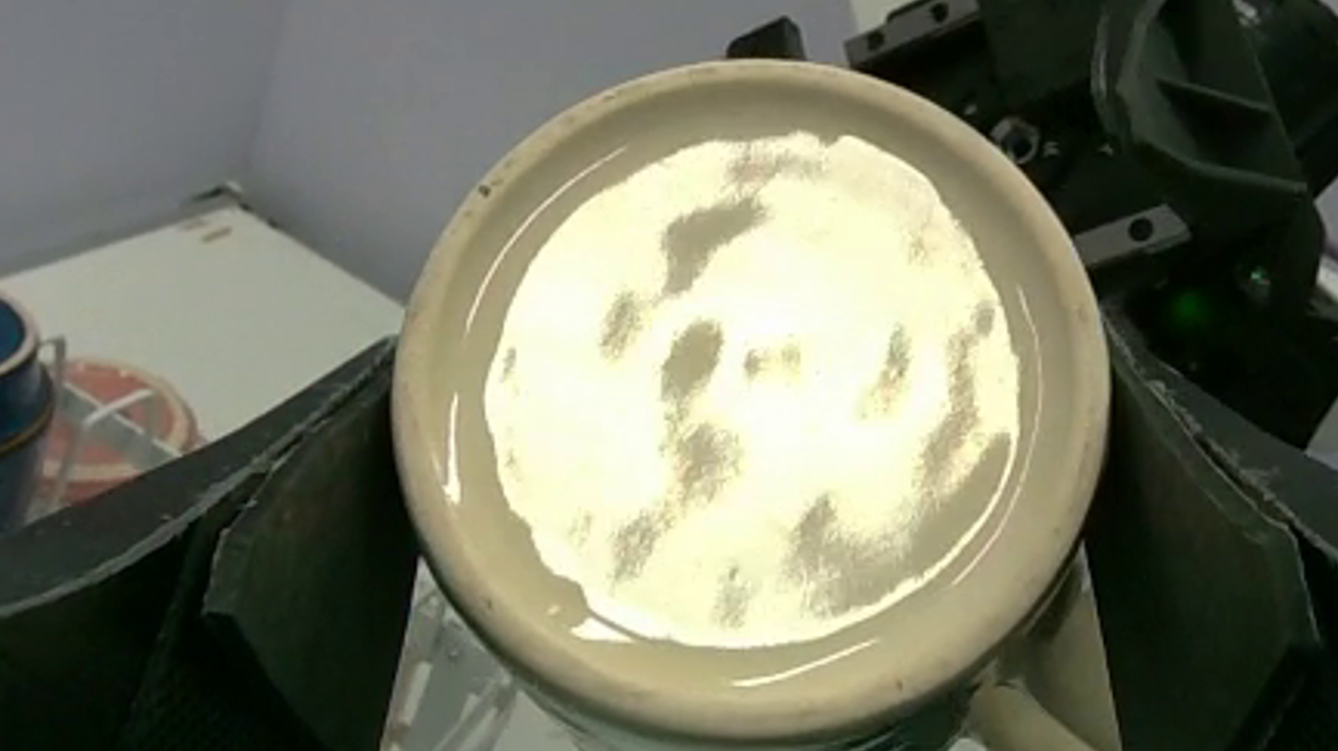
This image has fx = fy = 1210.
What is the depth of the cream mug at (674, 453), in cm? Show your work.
True size ≈ 7.0 cm
Edges: (399, 468), (1105, 432)
Size in pixels = sqrt((1105 - 399)^2 + (468 - 432)^2) = 707 px
Distance from the camera = focal length * true size / size in pixels = 1210 * 7.0 / 707 = 12.0 cm
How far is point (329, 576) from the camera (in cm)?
10.9
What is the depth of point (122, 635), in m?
0.079
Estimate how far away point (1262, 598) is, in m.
0.086
